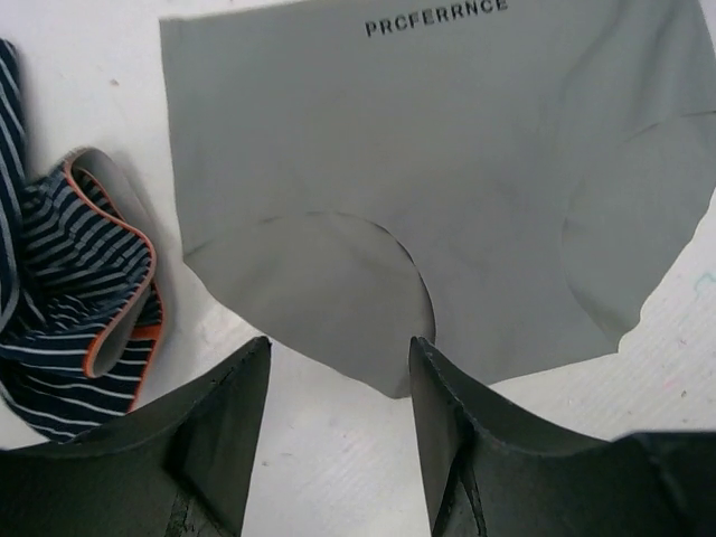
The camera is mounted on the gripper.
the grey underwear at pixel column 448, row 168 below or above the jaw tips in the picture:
Above
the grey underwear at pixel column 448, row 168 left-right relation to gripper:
Right
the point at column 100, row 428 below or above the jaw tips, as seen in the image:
Below
